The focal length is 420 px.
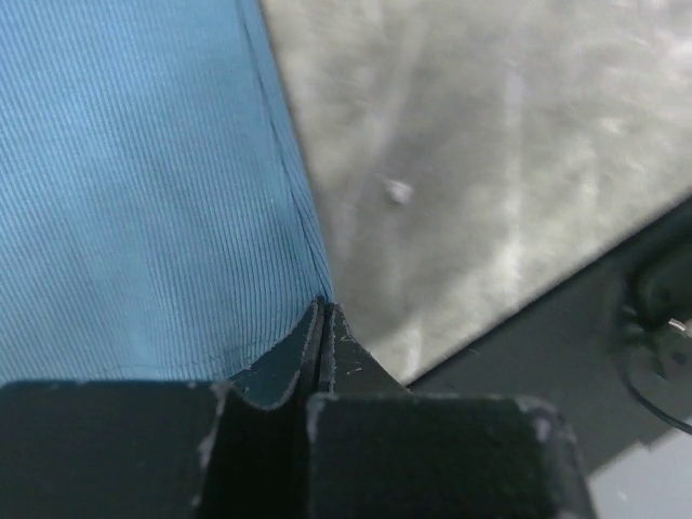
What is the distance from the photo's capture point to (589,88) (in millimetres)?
155

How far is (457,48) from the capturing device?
13.9 cm

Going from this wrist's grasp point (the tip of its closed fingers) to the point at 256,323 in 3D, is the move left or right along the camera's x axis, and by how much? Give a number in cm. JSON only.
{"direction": "left", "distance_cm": 2.5}

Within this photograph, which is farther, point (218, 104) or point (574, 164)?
point (574, 164)

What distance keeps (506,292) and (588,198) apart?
1.98 inches

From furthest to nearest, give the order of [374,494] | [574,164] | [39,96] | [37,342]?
1. [574,164]
2. [37,342]
3. [39,96]
4. [374,494]

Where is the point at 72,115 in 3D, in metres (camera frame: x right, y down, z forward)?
(-0.077, -0.042, 0.119)

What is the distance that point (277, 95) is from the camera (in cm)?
12.9

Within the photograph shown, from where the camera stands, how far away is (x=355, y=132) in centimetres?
13.9

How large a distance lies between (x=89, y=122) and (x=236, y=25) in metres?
0.05

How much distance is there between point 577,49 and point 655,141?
5.5cm

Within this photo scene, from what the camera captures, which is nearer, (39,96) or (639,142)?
(39,96)

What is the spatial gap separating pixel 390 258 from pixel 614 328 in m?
0.12

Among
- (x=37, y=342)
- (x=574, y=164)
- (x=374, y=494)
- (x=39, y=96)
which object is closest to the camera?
(x=374, y=494)

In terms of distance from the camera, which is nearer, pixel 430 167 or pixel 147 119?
pixel 147 119

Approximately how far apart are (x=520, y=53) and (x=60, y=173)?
0.501 ft

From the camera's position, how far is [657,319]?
0.618 feet

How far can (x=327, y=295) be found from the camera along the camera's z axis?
155mm

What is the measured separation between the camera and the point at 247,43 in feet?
0.41

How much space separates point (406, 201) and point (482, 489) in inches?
5.06

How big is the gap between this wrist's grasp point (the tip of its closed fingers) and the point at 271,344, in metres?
0.03

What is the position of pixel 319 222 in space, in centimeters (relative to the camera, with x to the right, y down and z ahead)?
(-0.9, -1.4, 14.6)

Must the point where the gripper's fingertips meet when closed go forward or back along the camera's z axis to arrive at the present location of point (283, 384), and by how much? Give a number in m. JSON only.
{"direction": "back", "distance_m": 0.071}

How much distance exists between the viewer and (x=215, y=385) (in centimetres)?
3.5

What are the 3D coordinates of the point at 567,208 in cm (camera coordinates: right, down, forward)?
(9.0, -2.2, 16.9)

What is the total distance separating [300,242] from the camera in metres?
0.15

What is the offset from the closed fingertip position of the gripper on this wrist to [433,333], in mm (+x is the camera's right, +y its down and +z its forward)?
(42, 11, 23)
